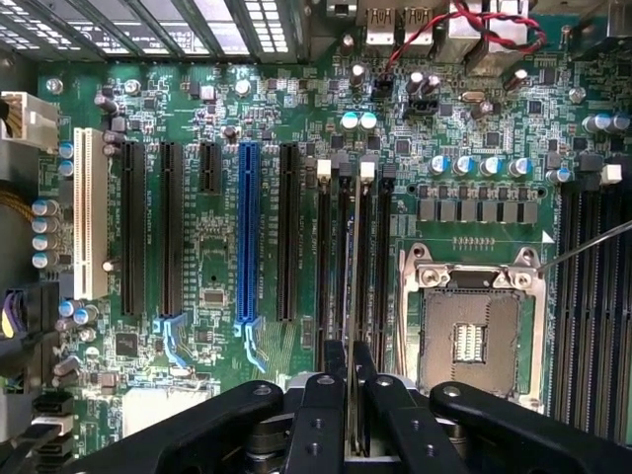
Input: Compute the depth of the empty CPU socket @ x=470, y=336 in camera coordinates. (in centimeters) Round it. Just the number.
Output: 20
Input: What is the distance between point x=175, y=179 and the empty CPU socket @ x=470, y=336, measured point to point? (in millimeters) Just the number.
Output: 173
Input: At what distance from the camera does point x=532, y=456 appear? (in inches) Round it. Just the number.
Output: 3
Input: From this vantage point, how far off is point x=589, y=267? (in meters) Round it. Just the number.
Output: 0.20
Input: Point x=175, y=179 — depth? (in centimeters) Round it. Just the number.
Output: 20
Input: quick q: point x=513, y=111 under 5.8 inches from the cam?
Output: no
